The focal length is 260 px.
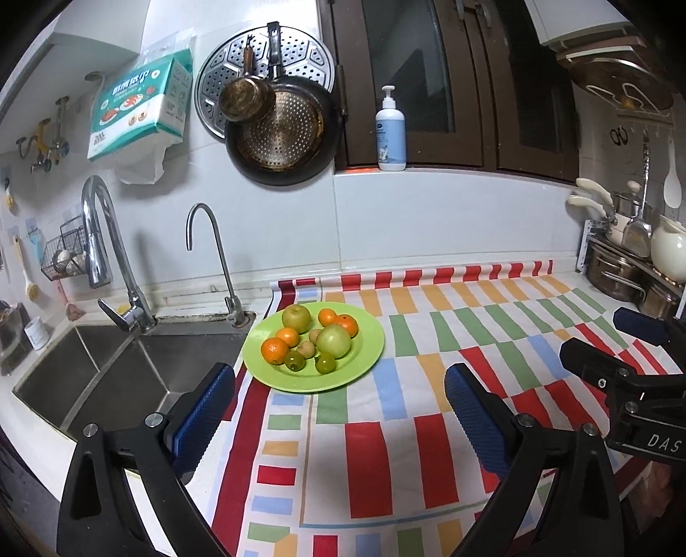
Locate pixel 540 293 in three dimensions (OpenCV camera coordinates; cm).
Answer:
(46.5, 0.4, 48.3)

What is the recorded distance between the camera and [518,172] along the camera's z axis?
52.6 centimetres

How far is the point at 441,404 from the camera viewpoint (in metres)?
0.285

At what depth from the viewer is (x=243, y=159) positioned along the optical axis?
429mm

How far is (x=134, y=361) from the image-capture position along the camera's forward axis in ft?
1.408

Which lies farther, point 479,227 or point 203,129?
point 479,227

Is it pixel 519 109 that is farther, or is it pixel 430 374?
pixel 519 109

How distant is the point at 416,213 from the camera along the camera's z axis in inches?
20.57

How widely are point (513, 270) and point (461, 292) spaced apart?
180 millimetres

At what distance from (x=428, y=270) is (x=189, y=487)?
1.867 feet

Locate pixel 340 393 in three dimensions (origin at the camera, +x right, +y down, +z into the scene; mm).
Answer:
(1, 131, 321)

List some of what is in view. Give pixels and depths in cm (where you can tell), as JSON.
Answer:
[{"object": "steel sink", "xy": [107, 368]}, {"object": "striped multicoloured tablecloth", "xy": [385, 446], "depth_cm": 24.6}]

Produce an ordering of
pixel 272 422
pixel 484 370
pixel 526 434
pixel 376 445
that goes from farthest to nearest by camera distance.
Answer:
pixel 484 370 → pixel 272 422 → pixel 376 445 → pixel 526 434

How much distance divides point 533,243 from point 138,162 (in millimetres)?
957

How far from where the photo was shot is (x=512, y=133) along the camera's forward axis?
1.565 ft

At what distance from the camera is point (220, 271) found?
574 mm

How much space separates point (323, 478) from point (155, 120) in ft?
1.906

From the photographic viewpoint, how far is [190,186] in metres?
0.477
